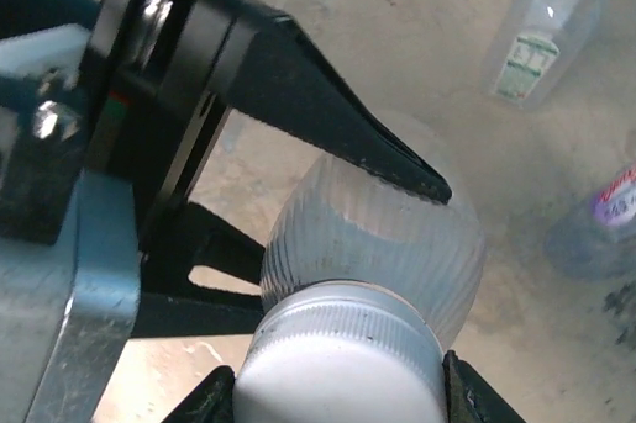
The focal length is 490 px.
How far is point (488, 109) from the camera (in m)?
0.418
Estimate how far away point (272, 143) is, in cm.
41.1
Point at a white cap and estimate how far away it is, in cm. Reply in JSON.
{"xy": [340, 392], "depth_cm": 8.5}
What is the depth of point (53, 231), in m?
0.066
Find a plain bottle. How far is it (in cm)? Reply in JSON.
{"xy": [548, 22], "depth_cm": 32.5}
